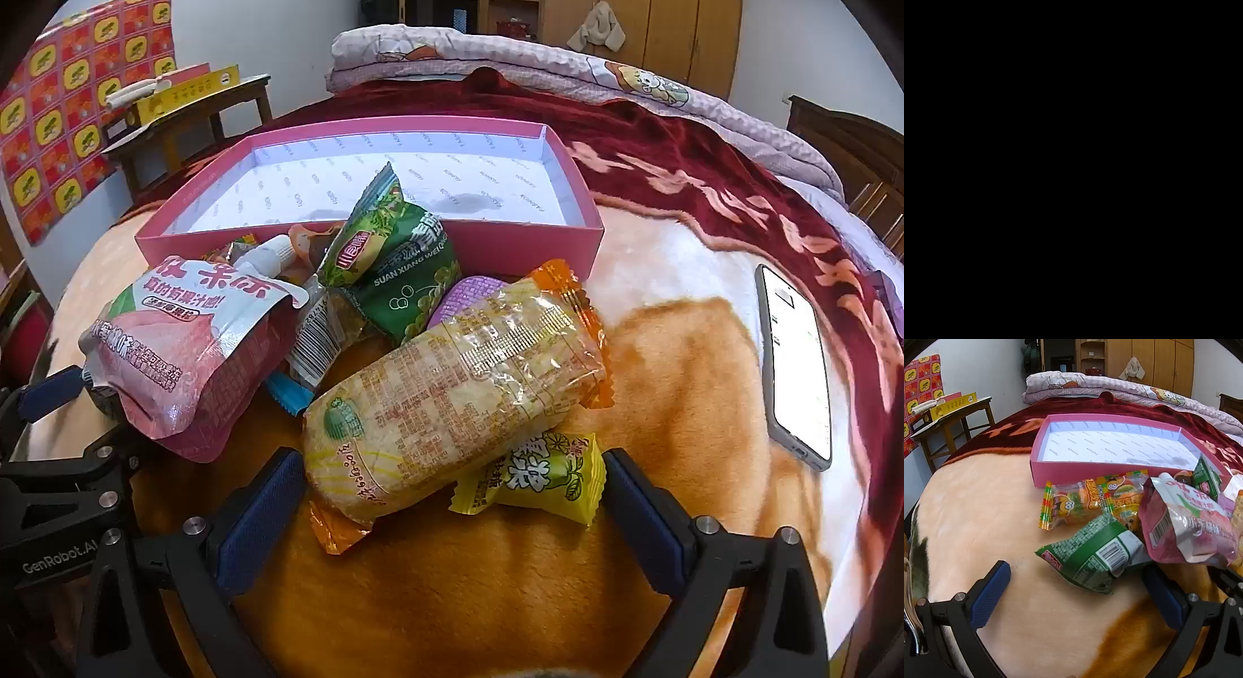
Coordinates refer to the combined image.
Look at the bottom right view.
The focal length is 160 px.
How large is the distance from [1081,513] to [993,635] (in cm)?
11.2

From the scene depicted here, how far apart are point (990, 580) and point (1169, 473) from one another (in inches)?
7.19

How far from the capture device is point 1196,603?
0.169 ft

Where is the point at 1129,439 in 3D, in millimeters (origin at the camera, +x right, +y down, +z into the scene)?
(96, -122, 248)

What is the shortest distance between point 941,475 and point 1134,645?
0.359 meters

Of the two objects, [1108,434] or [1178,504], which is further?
[1108,434]

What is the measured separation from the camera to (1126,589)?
0.309 ft

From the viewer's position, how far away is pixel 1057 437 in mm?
249

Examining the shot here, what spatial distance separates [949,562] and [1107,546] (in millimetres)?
140

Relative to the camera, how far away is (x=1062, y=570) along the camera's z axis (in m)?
0.088

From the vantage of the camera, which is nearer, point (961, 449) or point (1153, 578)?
point (1153, 578)

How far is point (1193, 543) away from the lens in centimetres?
6.1

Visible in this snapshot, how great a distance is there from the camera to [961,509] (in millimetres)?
154

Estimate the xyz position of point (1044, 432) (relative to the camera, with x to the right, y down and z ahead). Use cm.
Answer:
(-4.3, -11.4, 21.9)

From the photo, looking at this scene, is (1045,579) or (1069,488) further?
(1069,488)

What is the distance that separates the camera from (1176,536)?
61 mm

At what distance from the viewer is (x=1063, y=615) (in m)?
0.084
